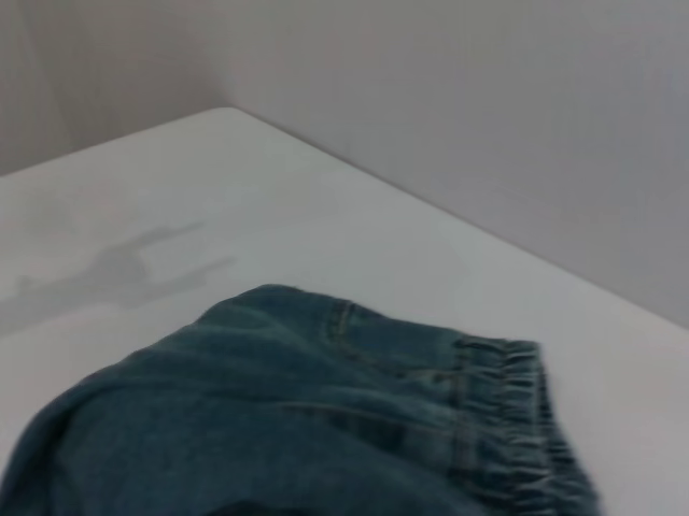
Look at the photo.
the point at 364,40–the point at 199,310 distance (cm)	23.3
the point at 429,116 z distance from camera (cm)	47.3
the point at 518,217 camera range (cm)	45.0
depth of the point at 474,183 (cm)	46.8
depth at the point at 199,310 (cm)	44.4
